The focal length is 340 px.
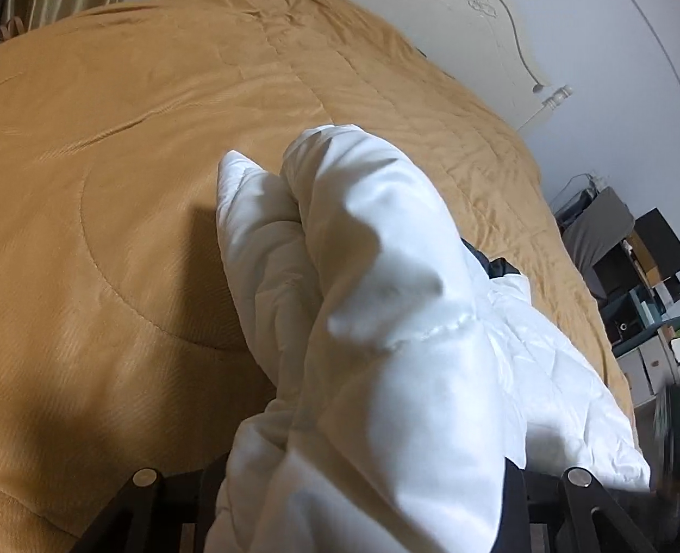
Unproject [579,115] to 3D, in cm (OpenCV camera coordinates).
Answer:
(130.9, -95.2, 136.8)

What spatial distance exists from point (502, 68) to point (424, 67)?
0.49 m

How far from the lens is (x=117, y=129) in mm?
260

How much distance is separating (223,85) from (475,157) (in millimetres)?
842

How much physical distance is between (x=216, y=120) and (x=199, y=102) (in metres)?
0.04

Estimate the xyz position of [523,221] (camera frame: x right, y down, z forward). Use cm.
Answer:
(54.6, -17.7, 89.5)

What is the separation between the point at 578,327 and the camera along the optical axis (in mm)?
640

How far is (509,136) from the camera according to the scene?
1319mm

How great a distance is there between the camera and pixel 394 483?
48mm

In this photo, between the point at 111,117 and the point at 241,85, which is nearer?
the point at 111,117

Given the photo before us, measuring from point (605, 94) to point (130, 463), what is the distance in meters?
2.21

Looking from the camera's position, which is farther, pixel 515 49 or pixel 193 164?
pixel 515 49

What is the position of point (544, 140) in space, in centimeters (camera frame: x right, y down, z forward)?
(115.1, -81.2, 155.3)

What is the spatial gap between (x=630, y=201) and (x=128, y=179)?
2649 mm

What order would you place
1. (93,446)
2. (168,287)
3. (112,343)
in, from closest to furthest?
(93,446)
(112,343)
(168,287)

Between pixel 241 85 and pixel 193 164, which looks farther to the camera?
pixel 241 85

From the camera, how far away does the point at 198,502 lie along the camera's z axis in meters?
0.06

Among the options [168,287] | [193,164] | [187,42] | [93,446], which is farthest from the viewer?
[187,42]

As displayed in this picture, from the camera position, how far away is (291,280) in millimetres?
115

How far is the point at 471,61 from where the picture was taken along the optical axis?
1.31 meters

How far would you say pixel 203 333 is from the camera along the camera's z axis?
21.0 cm

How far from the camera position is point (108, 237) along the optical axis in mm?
206

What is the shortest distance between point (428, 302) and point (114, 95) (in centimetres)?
41.1
